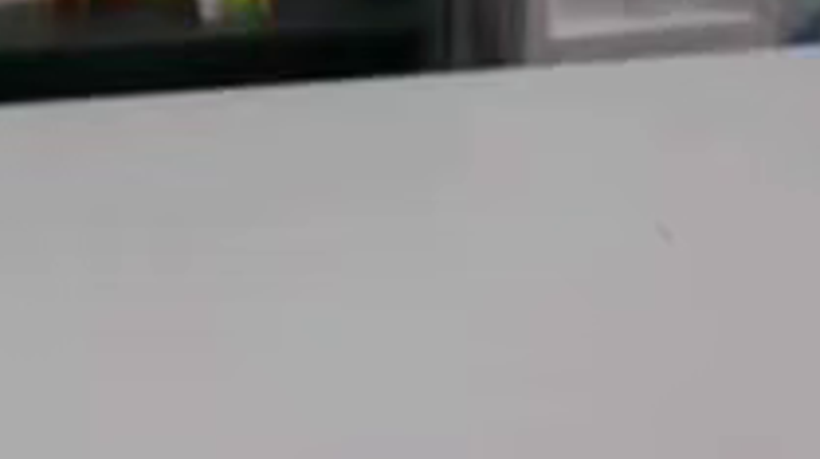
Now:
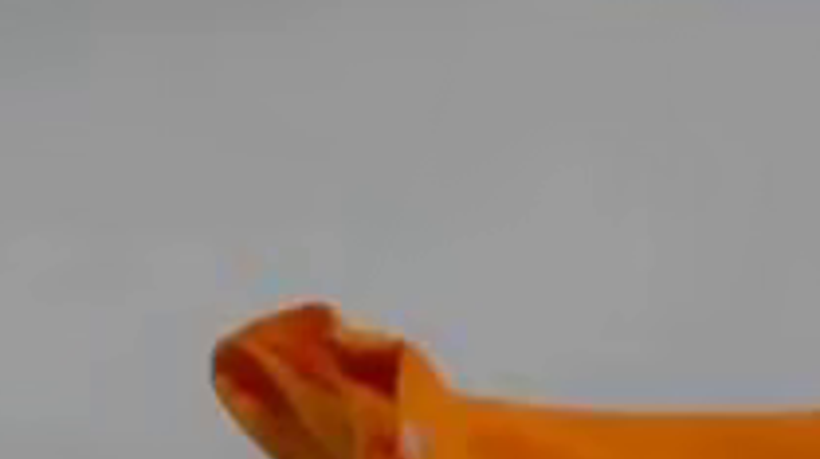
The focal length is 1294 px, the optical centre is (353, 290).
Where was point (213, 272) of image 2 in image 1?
out of view
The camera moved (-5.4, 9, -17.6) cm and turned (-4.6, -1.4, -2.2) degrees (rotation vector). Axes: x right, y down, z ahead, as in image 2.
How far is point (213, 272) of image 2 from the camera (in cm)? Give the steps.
Same point in image 1: out of view, so can't triangulate
Depth by eye ≈ 35.5 cm
